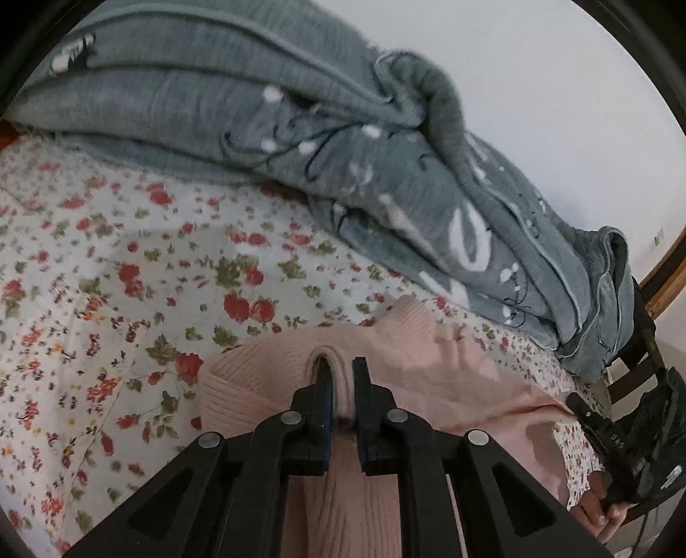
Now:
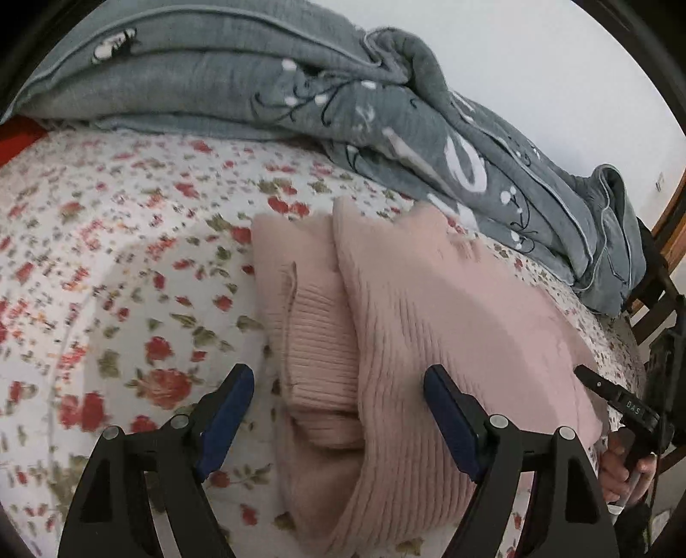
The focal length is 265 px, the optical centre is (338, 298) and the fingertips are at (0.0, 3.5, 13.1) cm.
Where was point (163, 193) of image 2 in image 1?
[103, 291]
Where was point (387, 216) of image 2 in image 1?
[368, 310]
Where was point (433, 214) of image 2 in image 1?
[422, 314]
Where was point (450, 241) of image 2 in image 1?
[436, 338]
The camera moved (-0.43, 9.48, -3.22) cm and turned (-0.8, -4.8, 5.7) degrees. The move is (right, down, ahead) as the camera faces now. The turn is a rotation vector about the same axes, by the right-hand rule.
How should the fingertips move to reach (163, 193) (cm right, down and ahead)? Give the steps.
In image 1: (103, 291)
Lens distortion: too large to triangulate
Estimated depth: about 17.3 cm
Right of the camera: about -14.6 cm
Down from the camera: about -8.8 cm
From the fingertips = (right, down, depth) - fingertips = (-14.6, -8.8, 17.3) - (0.0, 3.5, 13.1) = (-14.6, -12.3, 4.2) cm
If I closed now, would that point be between the fingertips? no
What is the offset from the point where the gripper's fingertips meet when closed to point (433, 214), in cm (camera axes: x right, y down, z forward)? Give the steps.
In image 1: (422, 314)
Lens distortion: too large to triangulate
Estimated depth: about 25.7 cm
Right of the camera: about 10.0 cm
Down from the camera: about -8.9 cm
From the fingertips = (right, down, depth) - fingertips = (10.0, -8.9, 25.7) - (0.0, 3.5, 13.1) = (10.0, -12.4, 12.6) cm
If I closed now, would that point be between the fingertips? no
